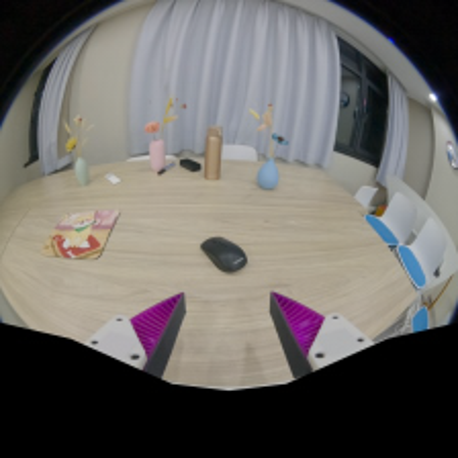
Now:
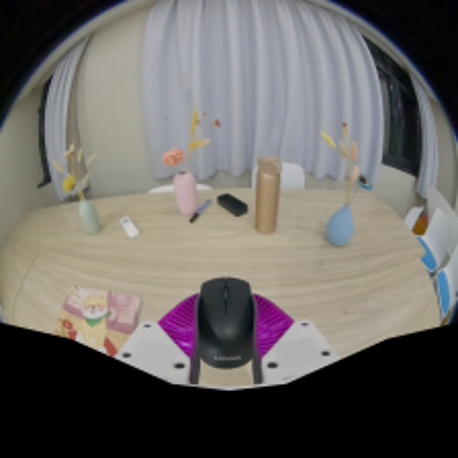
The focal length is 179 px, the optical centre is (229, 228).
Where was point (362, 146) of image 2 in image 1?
[313, 133]
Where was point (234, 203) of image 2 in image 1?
[191, 164]
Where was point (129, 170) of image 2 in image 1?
[109, 148]
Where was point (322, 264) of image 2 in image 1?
[250, 197]
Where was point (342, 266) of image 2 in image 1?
[267, 200]
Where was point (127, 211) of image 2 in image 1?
[110, 171]
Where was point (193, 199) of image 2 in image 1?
[162, 159]
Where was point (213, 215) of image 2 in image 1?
[175, 171]
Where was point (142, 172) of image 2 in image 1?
[119, 150]
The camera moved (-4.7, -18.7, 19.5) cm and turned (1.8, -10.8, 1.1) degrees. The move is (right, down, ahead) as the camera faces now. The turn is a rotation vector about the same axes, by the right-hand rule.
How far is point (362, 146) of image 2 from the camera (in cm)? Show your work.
In image 1: (313, 133)
Lens distortion: too large to triangulate
Depth by eye ≈ 90.3 cm
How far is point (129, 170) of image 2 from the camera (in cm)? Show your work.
In image 1: (109, 148)
Lens distortion: too large to triangulate
Depth by eye ≈ 112.4 cm
